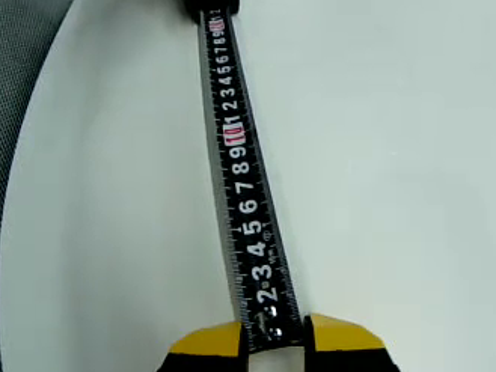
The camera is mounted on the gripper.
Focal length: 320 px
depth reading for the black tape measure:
5.2 in
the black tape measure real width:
0.9 in
